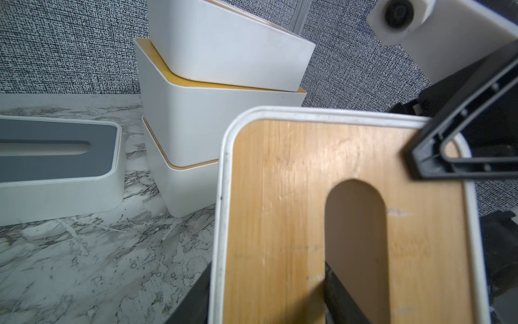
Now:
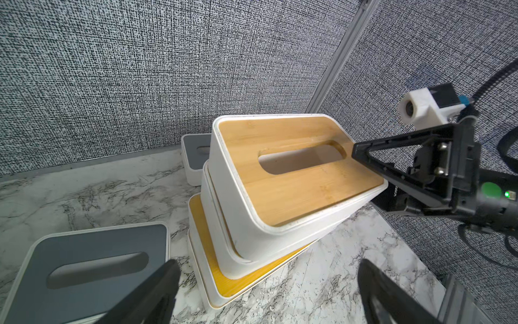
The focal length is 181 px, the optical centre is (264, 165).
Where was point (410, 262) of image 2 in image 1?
hidden
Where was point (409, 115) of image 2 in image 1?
moved
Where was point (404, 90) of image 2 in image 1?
[357, 33]
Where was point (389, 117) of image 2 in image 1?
[349, 63]
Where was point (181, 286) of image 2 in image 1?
[139, 194]
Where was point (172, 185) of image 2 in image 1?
[129, 118]
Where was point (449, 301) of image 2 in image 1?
hidden
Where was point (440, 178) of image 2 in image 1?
moved
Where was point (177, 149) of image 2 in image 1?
[135, 95]
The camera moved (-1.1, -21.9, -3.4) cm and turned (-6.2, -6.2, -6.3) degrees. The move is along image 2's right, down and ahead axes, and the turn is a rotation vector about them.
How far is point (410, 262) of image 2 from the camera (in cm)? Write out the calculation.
In image 1: hidden, so can't triangulate
Depth ≈ 54.7 cm
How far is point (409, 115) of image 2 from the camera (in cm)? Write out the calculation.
In image 1: it moved, so can't triangulate
Depth ≈ 21.5 cm
